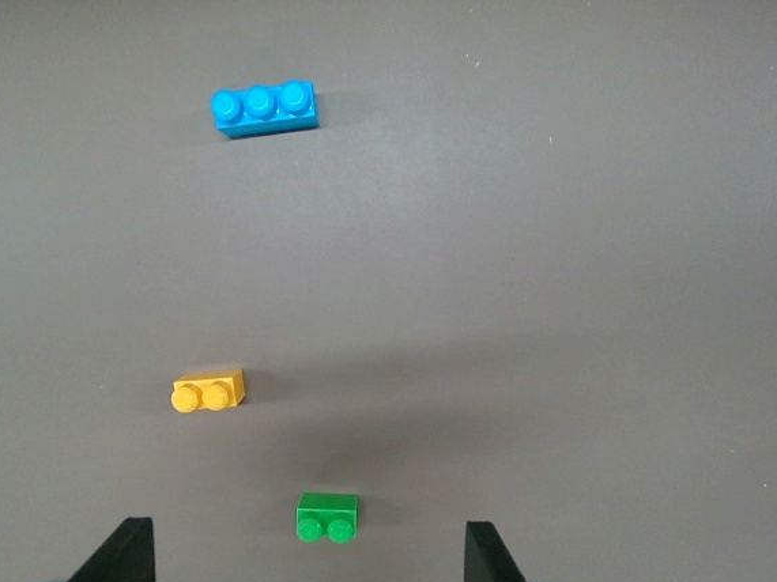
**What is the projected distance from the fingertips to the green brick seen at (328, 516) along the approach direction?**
Around 37.0cm forward.

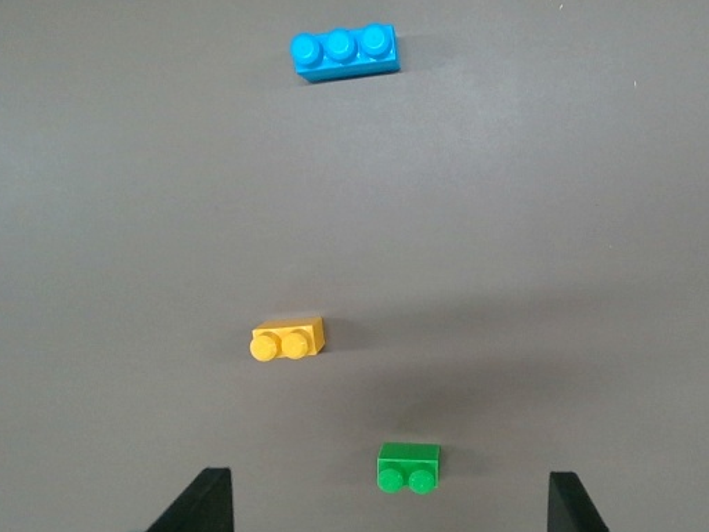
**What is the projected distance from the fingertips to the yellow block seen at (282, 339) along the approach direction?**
Around 35.6cm forward.

